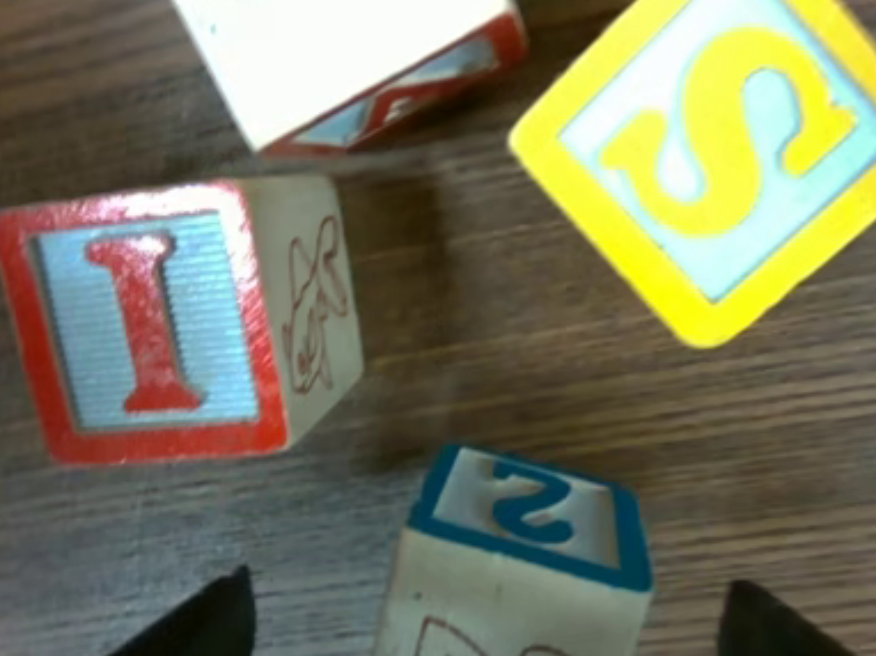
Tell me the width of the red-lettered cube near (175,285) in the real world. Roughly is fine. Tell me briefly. 39 millimeters or so.
